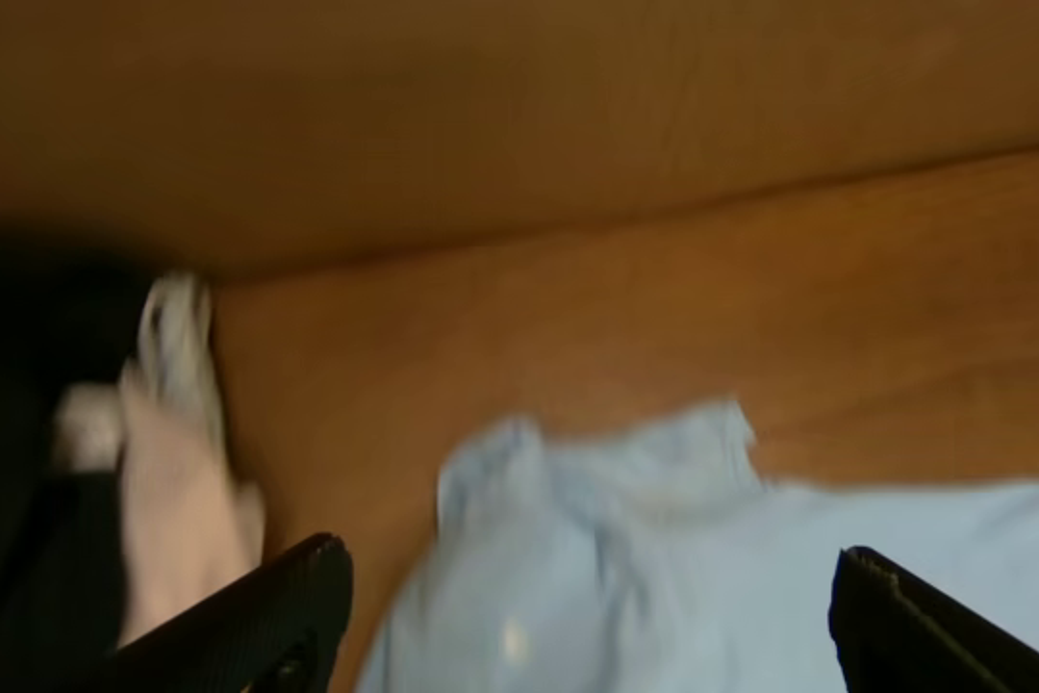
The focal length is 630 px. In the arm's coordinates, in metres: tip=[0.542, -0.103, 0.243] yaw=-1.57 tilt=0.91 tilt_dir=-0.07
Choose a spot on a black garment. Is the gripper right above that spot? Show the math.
Black garment: at (62, 297)
Going straight down, the gripper lands at: (546, 628)
Gap right in the picture ≈ -0.230 m
Gap up in the picture ≈ 0.133 m
Picture right, in the arm's axes = (cos(yaw), sin(yaw)) = (cos(-1.57), sin(-1.57)) = (0.001, -1.000)
Picture up, in the arm's axes = (-sin(yaw), cos(yaw)) = (1.000, 0.001)
Move = gap right * picture right + gap up * picture up = -0.230 * (0.001, -1.000) + 0.133 * (1.000, 0.001) = (0.133, 0.230) m
New position = tip + move = (0.542, -0.103) + (0.133, 0.230) = (0.675, 0.127) m
Distance to move = sqrt(0.133^2 + 0.230^2) = 0.266 m
Lined up (within 0.02 m)? 0.266 >= 0.02, so no
